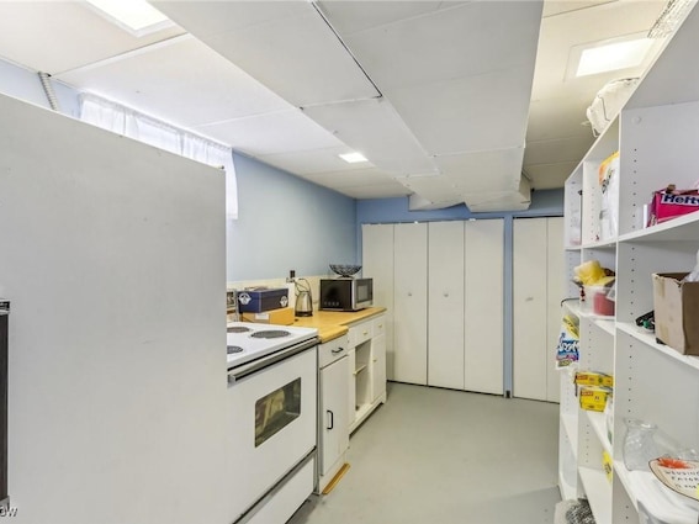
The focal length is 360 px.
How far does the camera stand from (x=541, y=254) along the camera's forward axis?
12.5ft

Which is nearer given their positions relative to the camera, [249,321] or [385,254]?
[249,321]

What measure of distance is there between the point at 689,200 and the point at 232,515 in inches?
70.8

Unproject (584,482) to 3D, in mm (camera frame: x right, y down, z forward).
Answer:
(1043, 978, 1630)

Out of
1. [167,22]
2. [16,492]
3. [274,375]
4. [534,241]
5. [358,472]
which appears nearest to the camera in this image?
[16,492]

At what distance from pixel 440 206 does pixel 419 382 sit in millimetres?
2033

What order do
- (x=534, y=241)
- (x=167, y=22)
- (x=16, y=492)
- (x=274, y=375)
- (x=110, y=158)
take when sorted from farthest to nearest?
1. (x=534, y=241)
2. (x=274, y=375)
3. (x=167, y=22)
4. (x=110, y=158)
5. (x=16, y=492)

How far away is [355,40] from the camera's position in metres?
1.01

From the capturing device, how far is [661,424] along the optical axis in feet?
3.54

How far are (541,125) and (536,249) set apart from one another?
6.15 feet

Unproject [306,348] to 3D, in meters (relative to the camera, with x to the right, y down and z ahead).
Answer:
(-0.24, 0.48, 2.02)

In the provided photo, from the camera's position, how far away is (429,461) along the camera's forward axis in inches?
103

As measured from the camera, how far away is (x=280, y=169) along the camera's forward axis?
10.7ft

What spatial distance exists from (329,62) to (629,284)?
3.78 ft

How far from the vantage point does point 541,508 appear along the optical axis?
2.14 metres

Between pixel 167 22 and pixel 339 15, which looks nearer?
pixel 339 15

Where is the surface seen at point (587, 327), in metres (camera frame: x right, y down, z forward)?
(1.10, 0.30, 1.70)

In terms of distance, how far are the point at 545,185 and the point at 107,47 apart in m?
3.77

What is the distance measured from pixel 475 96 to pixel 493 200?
7.26ft

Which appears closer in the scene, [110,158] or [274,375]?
[110,158]

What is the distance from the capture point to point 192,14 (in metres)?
0.91

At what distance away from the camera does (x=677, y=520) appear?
2.59 ft

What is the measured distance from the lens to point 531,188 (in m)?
3.81
